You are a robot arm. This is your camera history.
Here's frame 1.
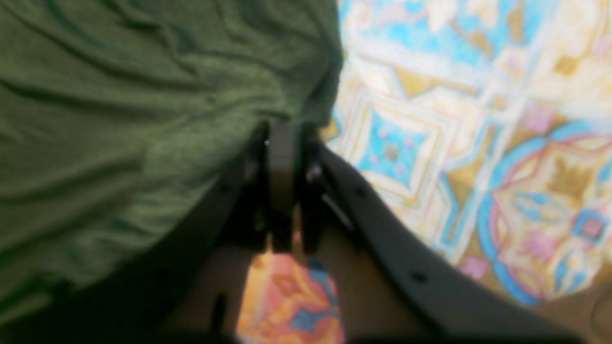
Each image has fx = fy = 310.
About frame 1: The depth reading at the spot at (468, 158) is 152 mm.
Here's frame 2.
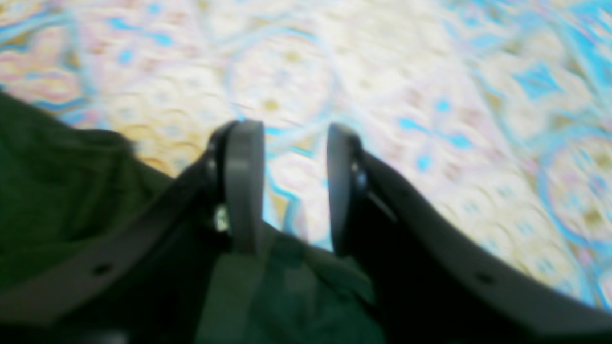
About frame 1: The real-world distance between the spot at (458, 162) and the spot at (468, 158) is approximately 5 mm.
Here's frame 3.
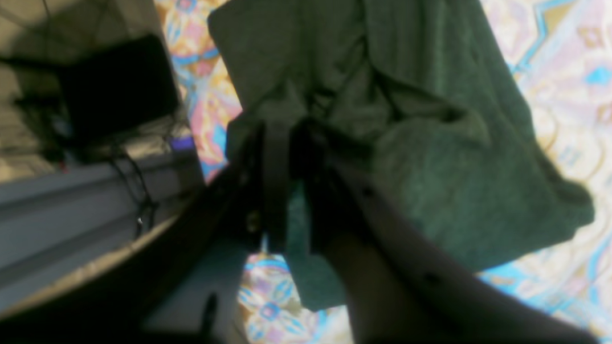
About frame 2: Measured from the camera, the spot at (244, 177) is 88 mm away.
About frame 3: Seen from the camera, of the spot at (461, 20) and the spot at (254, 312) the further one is the spot at (254, 312).
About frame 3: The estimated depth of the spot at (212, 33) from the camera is 215 mm.
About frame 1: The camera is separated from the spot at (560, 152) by 143 mm.
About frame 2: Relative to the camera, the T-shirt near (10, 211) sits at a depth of 203 mm.
